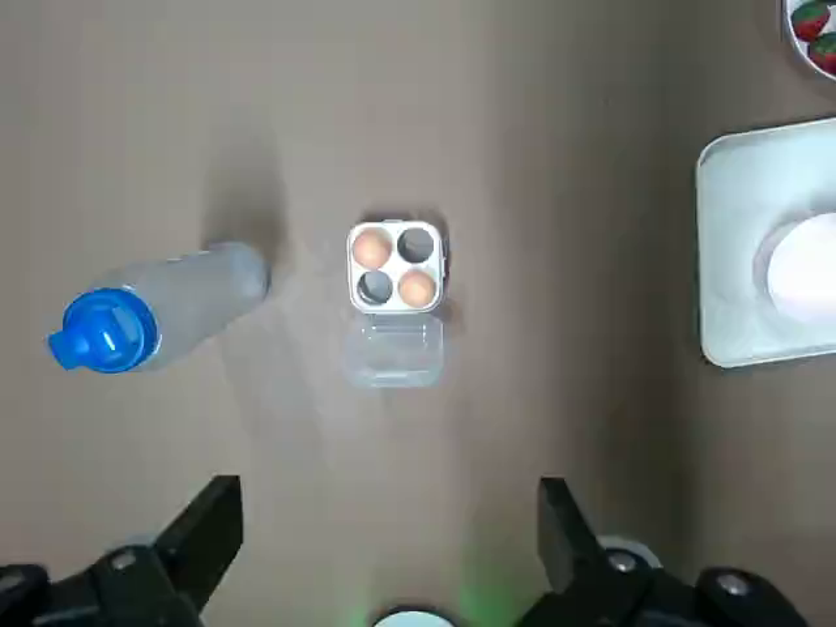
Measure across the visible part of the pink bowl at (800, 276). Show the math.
Physical span ≈ 11.2 cm
Opposite edges: (801, 222), (801, 321)
Span in pixels = 321 - 222 = 99 px
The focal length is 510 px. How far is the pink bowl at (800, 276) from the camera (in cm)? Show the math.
Depth = focal length * physical span / span in pixels = 510 * 11.2 / 99 = 57.7 cm
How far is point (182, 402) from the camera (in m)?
0.638
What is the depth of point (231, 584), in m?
0.698
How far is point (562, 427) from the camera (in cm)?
63.6
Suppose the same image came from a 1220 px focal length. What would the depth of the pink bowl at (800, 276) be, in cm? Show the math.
Depth = focal length * physical span / span in pixels = 1220 * 11.2 / 99 = 138.0 cm
